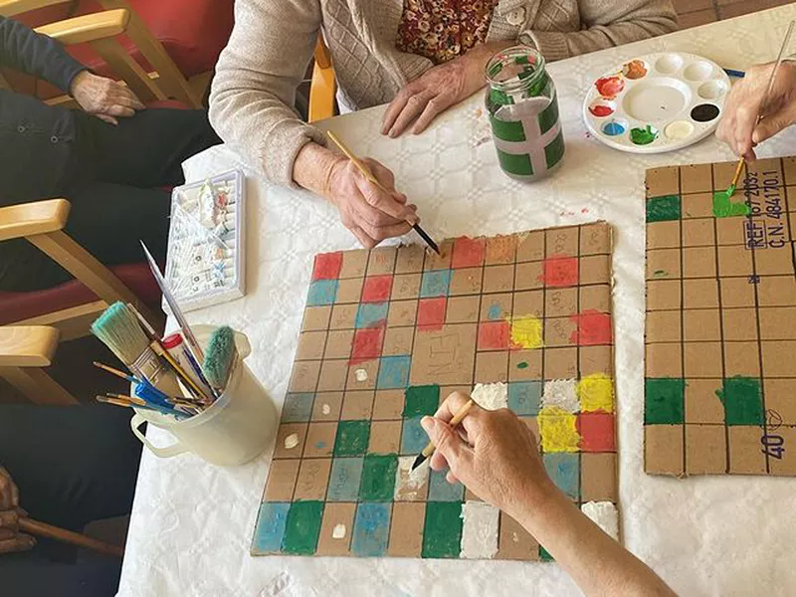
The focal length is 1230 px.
Using depth, how far is the painted green square at (442, 529) from the painted blue square at (371, 529)? Use cm.

7.0 cm

Is it the watercolor paint set box at (207, 242) or the painted green square at (442, 529) that's farther from the camera?

the watercolor paint set box

How far away from the viewer does the plastic paint palette sit? Use cm.

136.0 cm

Could you estimate how far the glass jar is from the camera? Use cm.

128.9 cm

Could you figure out which of the spot at (301, 262) and the spot at (651, 343) is farther away?

the spot at (301, 262)

Give the depth of the painted blue square at (371, 529) relative to the camera. Use cm.

117.2 cm

Calculate the distance from the plastic paint palette at (657, 102) to the glass jar at (523, 113). Use cm.

17.1 cm

